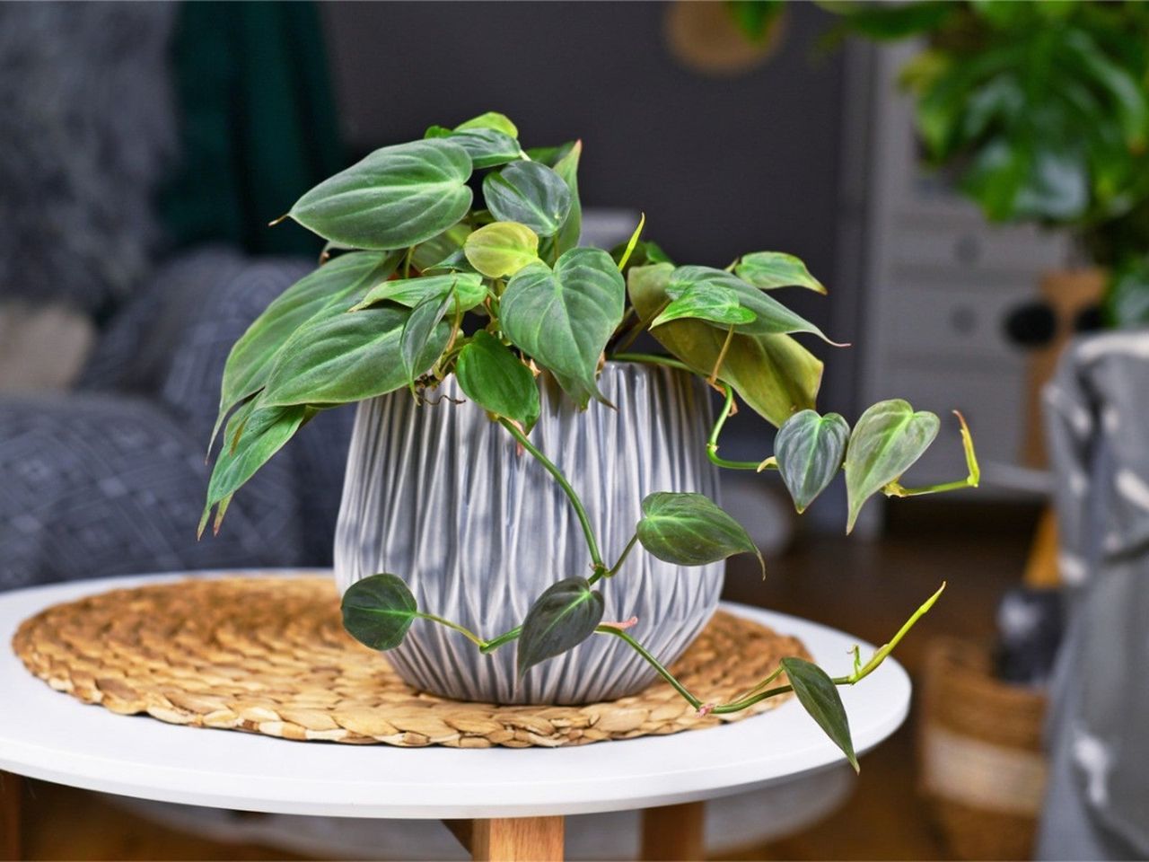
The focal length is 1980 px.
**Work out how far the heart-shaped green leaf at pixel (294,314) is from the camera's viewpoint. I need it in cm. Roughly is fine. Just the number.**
90

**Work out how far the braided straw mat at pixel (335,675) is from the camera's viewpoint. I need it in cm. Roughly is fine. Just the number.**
96

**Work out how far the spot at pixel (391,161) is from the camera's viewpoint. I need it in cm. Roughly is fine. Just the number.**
84

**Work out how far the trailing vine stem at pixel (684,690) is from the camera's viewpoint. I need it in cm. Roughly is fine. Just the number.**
82

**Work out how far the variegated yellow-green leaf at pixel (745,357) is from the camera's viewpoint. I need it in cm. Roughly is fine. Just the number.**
89

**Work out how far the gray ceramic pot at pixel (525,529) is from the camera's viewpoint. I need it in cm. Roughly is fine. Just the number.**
86

